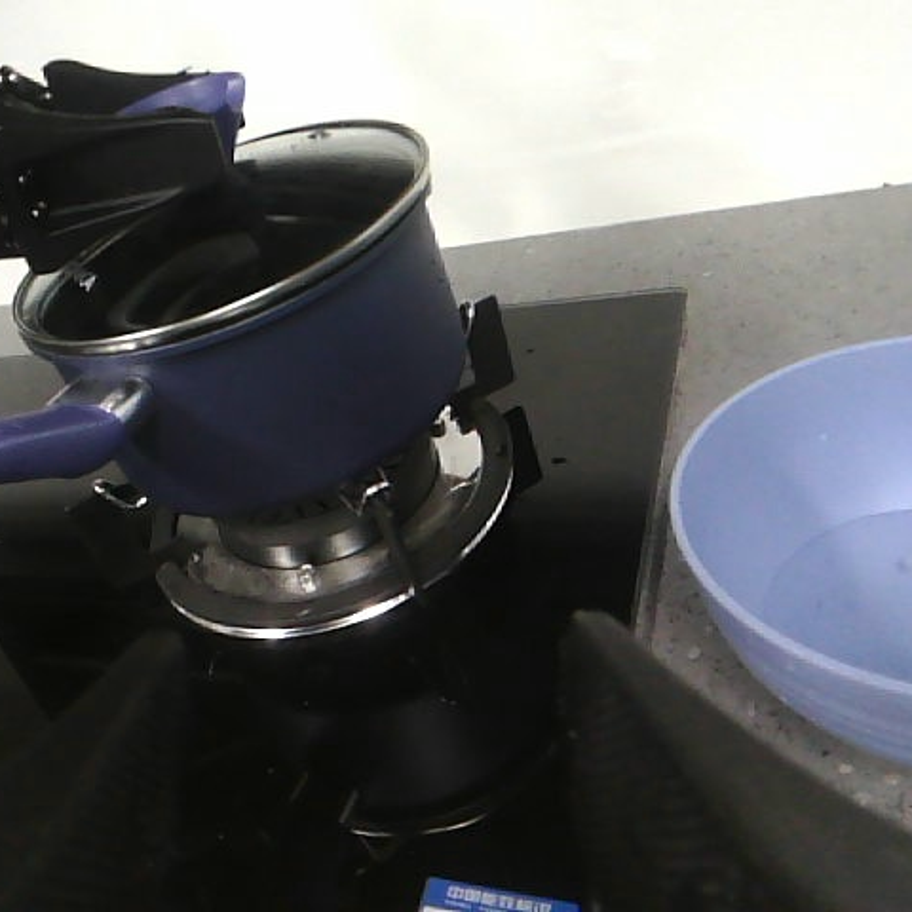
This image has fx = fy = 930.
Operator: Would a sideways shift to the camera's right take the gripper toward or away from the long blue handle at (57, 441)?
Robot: away from
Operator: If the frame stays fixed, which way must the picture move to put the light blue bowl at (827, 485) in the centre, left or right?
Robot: left
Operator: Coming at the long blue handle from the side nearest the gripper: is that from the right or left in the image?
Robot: right
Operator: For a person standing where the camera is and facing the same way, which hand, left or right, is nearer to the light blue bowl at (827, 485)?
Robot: right
